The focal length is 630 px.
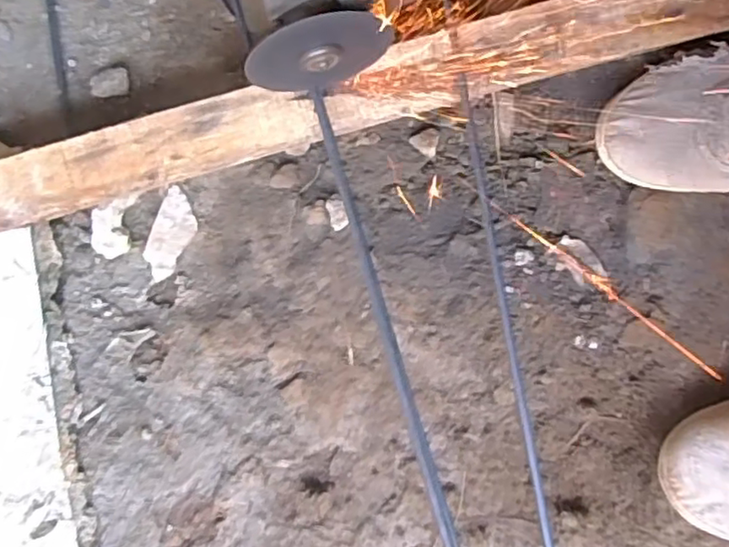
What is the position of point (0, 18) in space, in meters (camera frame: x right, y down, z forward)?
(-0.363, -0.255, 0.609)

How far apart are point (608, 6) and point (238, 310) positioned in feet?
1.26

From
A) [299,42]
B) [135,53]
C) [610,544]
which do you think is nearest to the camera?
[299,42]

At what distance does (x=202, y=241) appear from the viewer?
0.57 metres

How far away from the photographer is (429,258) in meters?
0.55

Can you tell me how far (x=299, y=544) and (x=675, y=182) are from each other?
1.332 ft

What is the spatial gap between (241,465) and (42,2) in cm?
48.3

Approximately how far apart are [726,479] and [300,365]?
0.33 metres

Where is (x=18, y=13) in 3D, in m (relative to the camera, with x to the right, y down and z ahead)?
(-0.344, -0.259, 0.607)

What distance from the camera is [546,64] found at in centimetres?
46.8

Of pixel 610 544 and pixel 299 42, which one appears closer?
pixel 299 42

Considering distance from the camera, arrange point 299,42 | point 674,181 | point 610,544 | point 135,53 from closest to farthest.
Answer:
point 299,42 → point 674,181 → point 610,544 → point 135,53

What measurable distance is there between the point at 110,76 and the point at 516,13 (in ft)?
1.19

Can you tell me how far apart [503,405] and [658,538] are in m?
0.15

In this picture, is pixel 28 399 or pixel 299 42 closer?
pixel 299 42

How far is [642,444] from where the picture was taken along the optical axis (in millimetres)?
516

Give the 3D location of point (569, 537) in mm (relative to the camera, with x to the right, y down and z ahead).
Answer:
(166, 211, 529)

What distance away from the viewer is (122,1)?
59.2 cm

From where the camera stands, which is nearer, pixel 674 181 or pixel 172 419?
pixel 674 181

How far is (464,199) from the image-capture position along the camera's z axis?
21.55 inches

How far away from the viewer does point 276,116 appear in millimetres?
486

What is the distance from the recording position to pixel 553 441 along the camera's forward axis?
0.53 meters

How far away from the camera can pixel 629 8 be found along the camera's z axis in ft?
1.50
